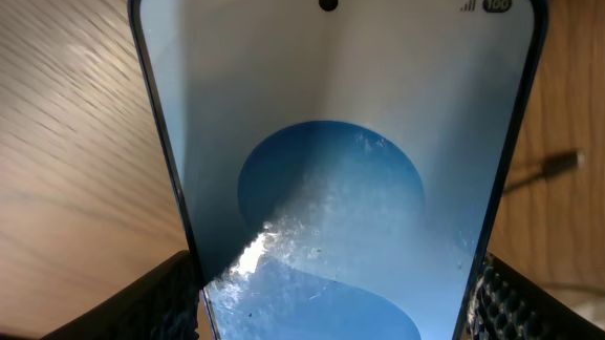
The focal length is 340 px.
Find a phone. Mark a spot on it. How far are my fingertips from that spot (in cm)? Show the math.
Where the fingertips would meet: pixel (334, 272), depth ~ 9.5 cm
Phone: pixel (339, 79), depth ~ 6.4 cm
Ahead = object depth - fingertip depth = 6.4 - 9.5 = -3.1 cm
Right of the fingertips ~ 0.1 cm
Down from the fingertips ~ -4.7 cm
Straight-line distance = sqrt(ahead**2 + right**2 + down**2) = sqrt((-3.1)**2 + 0.1**2 + (-4.7)**2) = 5.6 cm
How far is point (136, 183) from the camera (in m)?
0.18
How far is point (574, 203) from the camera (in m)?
0.26
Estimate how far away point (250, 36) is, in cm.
6.2
